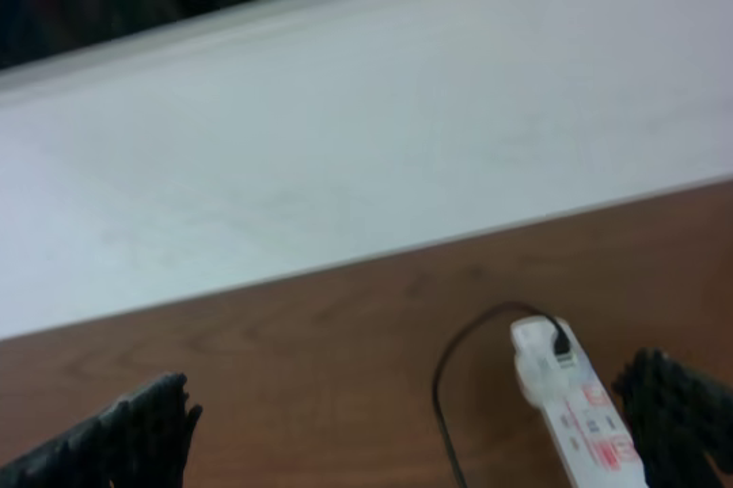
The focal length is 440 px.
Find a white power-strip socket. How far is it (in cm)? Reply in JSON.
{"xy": [561, 385], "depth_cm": 42.1}
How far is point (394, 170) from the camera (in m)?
0.620
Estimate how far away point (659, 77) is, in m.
0.576
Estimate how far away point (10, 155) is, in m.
0.559
